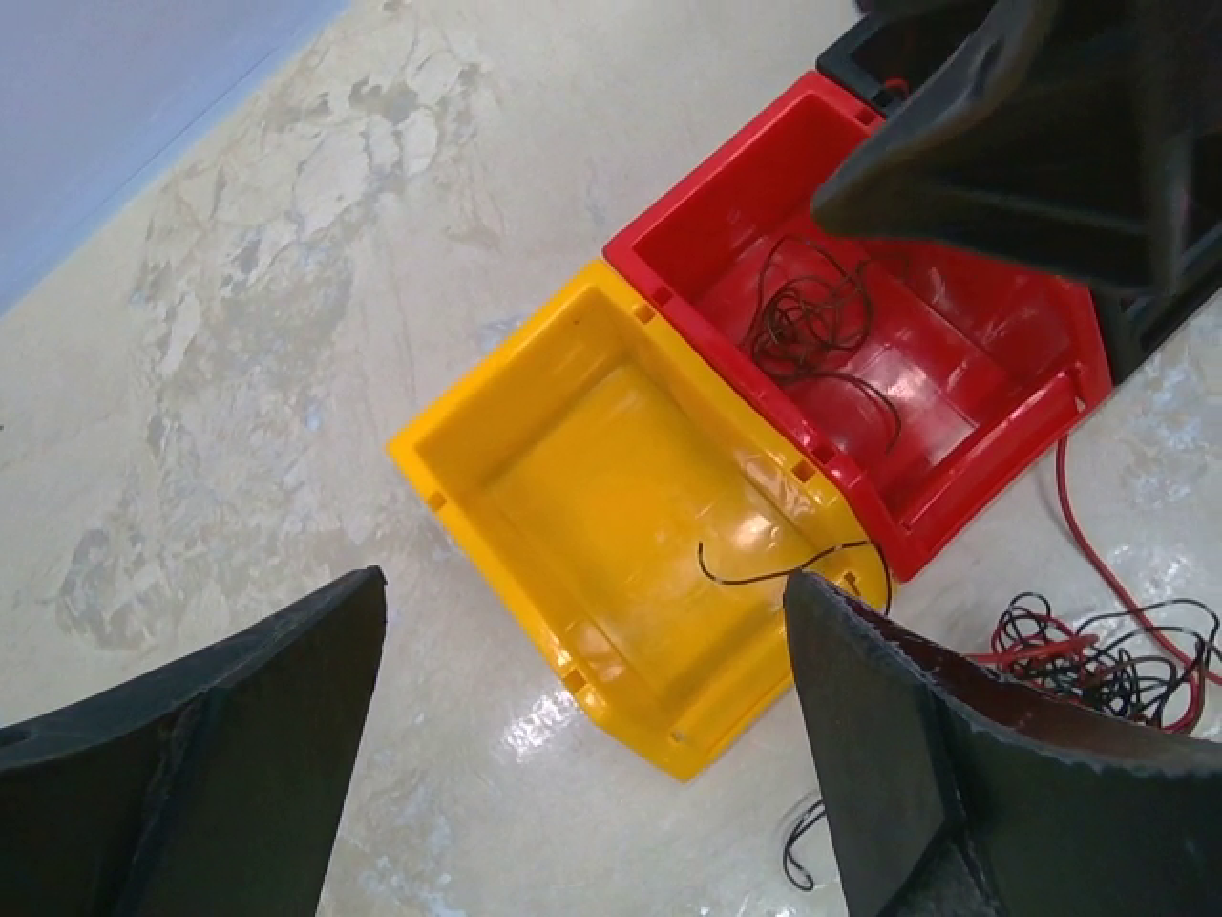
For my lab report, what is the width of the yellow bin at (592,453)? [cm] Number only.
12
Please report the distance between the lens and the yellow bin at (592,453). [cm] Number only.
37
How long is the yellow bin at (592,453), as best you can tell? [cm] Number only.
18
